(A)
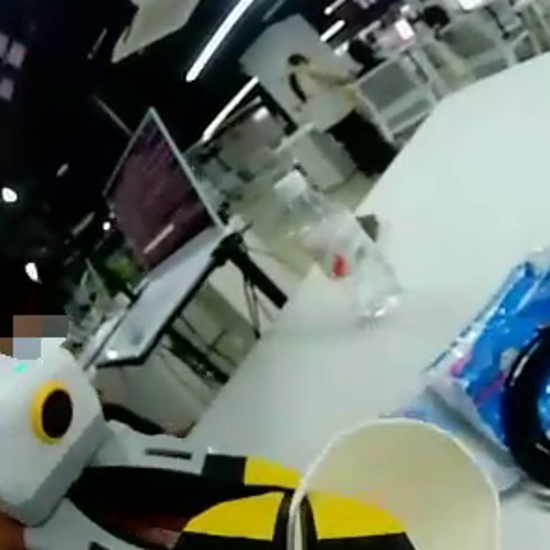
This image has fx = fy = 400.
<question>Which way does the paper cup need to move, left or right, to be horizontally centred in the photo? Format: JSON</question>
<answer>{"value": "left"}</answer>
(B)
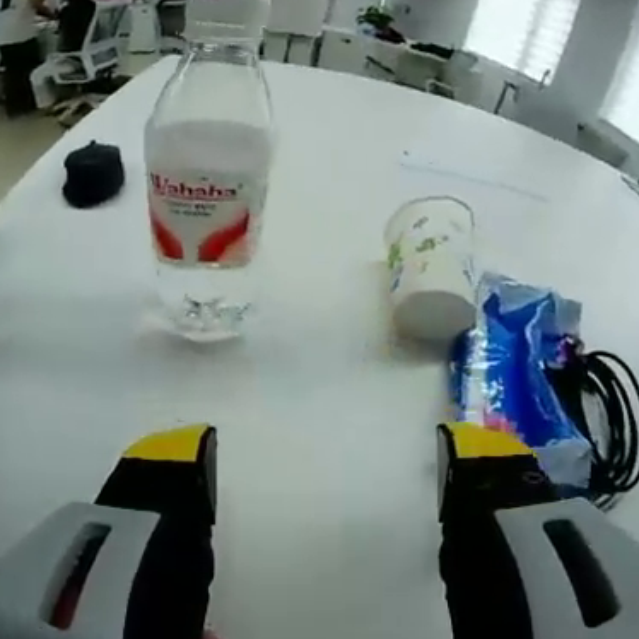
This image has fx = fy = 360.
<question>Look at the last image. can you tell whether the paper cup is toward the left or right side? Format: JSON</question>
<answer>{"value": "right"}</answer>
